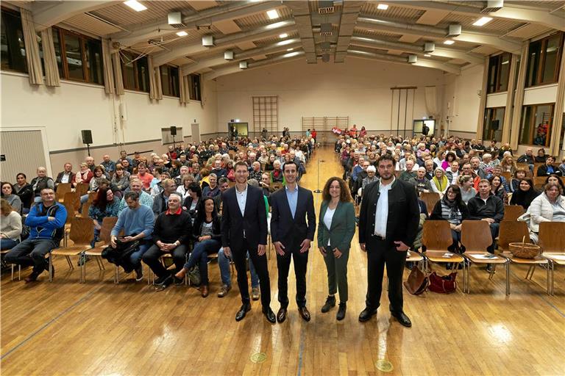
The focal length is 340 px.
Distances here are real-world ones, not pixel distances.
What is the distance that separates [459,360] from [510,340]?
633mm

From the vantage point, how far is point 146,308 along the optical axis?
12.0 ft

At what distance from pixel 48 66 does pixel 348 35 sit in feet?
33.6

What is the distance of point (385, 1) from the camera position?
953 centimetres

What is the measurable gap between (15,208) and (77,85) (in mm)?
6364

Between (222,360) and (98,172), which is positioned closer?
(222,360)

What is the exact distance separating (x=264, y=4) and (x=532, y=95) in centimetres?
983

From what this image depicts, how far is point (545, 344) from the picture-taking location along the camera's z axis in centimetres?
293

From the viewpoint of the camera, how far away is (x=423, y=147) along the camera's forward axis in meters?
11.0

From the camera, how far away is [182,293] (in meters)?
3.99

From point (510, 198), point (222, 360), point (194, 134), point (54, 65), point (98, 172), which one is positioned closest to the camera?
point (222, 360)

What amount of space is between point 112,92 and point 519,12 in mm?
12628

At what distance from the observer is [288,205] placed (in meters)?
3.11

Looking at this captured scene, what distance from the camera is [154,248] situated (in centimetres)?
408

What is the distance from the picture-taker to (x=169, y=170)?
7.94 m

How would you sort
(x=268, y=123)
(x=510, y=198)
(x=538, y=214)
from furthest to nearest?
(x=268, y=123), (x=510, y=198), (x=538, y=214)

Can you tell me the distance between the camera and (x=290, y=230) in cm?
311

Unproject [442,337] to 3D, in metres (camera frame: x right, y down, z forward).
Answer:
(1.45, 1.35, 3.06)

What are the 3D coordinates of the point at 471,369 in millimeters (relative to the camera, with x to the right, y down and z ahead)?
(1491, 1427, 2668)

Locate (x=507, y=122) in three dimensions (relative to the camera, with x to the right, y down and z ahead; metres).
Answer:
(8.74, -2.56, 13.19)

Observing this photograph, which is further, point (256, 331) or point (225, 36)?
point (225, 36)

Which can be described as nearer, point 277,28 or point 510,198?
point 510,198

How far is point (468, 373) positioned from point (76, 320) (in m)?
3.63
